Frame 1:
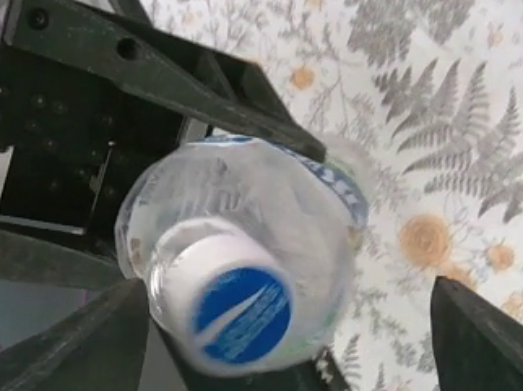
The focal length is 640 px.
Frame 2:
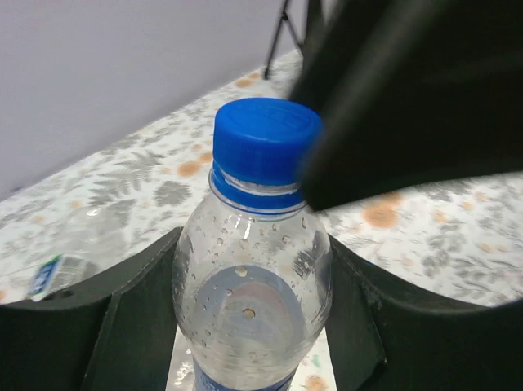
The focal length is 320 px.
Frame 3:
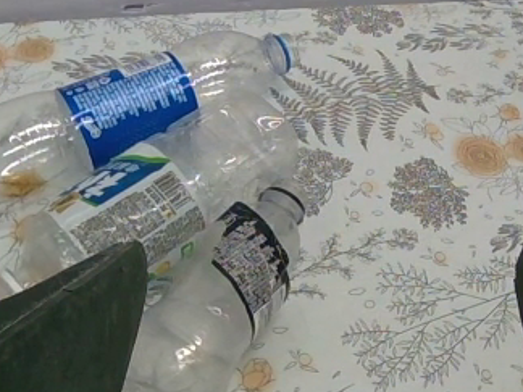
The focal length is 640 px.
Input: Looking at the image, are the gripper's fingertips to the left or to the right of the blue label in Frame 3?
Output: right
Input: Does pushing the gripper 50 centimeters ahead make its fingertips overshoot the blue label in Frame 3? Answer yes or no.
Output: yes
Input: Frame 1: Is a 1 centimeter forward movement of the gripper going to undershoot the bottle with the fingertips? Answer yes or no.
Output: yes
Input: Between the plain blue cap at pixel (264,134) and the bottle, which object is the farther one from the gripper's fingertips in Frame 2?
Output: the plain blue cap
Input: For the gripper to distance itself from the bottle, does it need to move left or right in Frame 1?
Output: right
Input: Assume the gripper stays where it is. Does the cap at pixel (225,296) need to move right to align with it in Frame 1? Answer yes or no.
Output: yes
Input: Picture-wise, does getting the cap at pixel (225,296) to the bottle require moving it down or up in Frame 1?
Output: up
